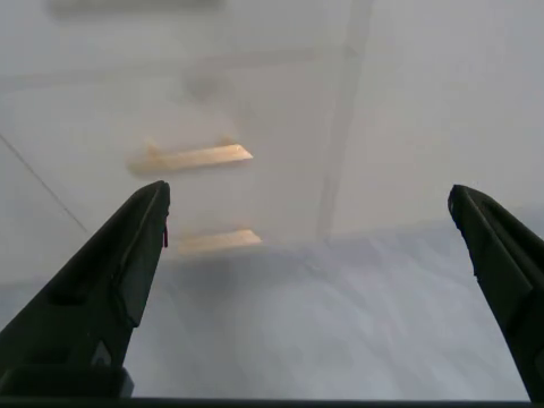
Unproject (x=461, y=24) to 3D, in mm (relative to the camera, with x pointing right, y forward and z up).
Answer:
(216, 411, 205)

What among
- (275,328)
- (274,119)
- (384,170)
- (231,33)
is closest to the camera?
(231,33)

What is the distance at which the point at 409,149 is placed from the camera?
1.923ft

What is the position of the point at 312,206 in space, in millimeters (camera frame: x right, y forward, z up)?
(73, 675, -5)

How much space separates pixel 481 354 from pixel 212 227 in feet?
1.962

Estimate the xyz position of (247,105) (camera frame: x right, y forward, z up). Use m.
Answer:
(-0.030, 0.459, 0.121)

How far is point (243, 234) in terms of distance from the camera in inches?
27.60

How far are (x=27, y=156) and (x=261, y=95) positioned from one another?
0.302m

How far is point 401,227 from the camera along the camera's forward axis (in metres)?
0.818

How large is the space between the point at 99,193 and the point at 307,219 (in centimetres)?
36.1

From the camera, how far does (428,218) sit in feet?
2.644

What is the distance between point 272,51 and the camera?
15.85 inches

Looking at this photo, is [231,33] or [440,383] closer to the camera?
[231,33]

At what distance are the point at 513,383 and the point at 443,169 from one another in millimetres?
457

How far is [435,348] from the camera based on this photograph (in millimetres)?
745

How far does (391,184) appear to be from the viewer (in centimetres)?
66.2

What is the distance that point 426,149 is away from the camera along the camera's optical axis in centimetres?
59.4

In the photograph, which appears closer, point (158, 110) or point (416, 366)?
point (158, 110)

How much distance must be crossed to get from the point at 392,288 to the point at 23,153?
28.35 inches

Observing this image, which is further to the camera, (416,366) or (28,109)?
(416,366)

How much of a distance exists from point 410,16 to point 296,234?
18.04 inches

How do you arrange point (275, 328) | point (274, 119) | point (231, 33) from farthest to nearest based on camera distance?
point (275, 328) → point (274, 119) → point (231, 33)

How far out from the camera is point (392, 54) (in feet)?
1.412
